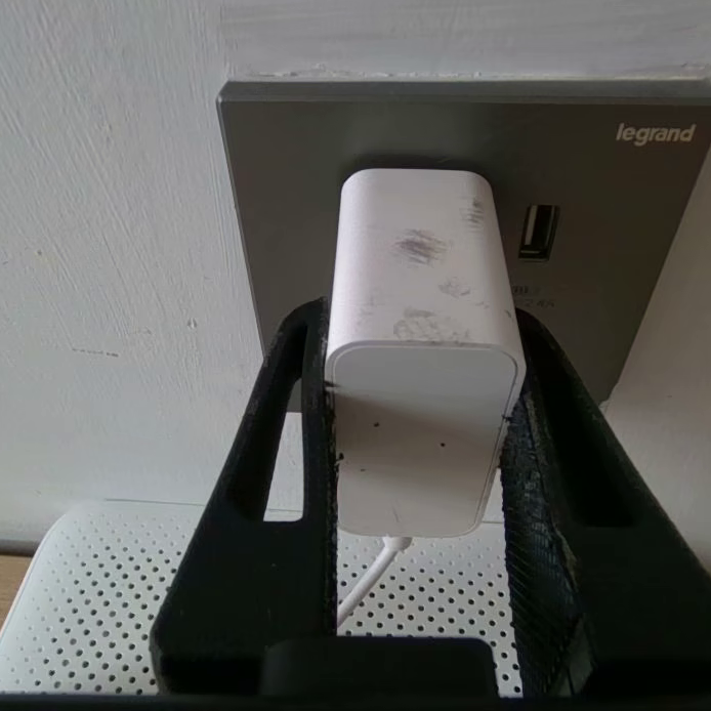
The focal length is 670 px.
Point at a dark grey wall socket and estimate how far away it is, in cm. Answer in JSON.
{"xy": [618, 231], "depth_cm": 13.1}
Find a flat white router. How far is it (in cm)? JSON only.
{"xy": [107, 599], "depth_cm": 22.6}
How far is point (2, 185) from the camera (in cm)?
15.0
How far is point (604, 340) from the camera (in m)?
0.153
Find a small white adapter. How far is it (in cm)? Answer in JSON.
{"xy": [420, 280], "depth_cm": 10.5}
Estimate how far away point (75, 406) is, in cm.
20.9
